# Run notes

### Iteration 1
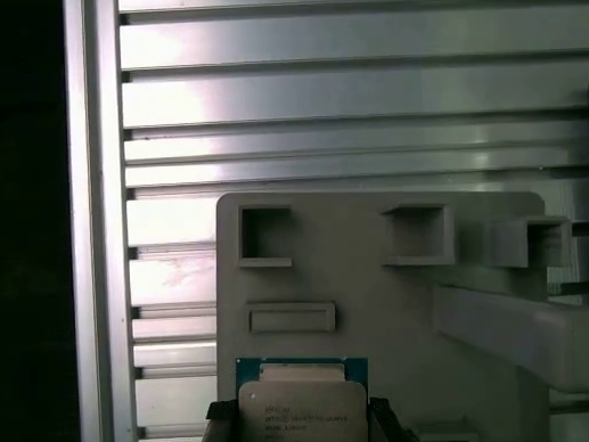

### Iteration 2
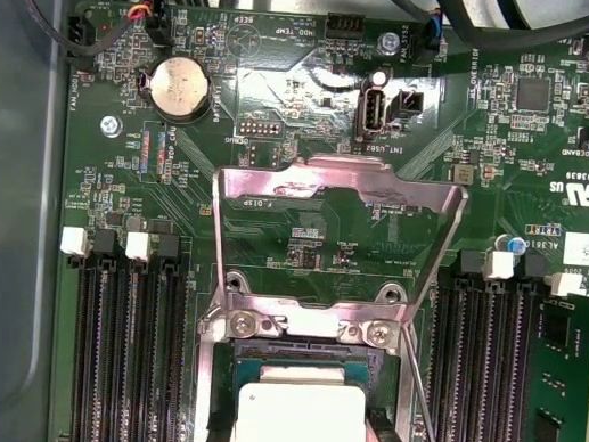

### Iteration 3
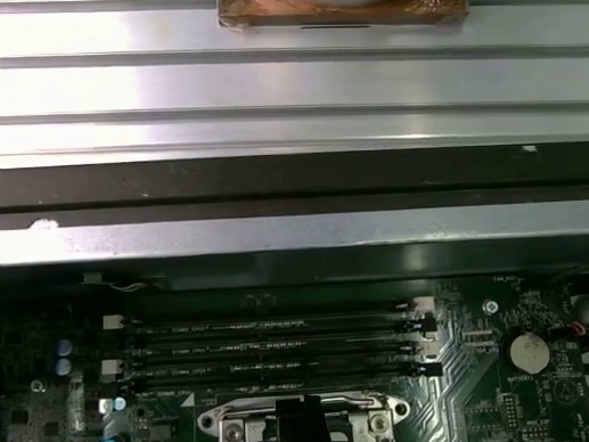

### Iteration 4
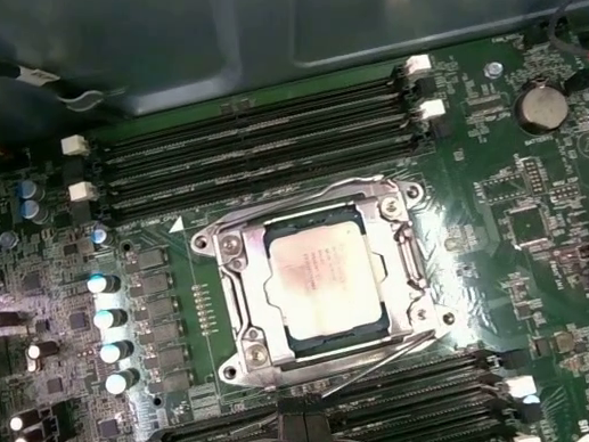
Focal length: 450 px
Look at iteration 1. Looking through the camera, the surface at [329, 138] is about 30.9 cm away.
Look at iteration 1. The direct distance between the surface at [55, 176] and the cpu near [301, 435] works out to 115.3 cm.
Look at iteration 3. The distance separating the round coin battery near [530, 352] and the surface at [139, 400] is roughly 19.3 cm.
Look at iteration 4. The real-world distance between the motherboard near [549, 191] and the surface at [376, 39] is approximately 10.1 cm.
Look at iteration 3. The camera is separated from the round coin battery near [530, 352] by 22.5 cm.
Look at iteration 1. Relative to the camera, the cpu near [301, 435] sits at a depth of 14.5 cm.
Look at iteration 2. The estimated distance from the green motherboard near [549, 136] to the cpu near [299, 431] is 13.3 cm.
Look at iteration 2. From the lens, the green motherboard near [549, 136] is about 16.3 cm away.
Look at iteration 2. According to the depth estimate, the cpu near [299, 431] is 14.6 cm from the camera.
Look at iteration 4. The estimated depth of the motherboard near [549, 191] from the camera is 20.4 cm.
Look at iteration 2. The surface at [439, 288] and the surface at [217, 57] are 11.2 cm apart.
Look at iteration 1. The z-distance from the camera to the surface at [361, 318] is 29.5 cm.
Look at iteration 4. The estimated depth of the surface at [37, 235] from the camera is 19.1 cm.
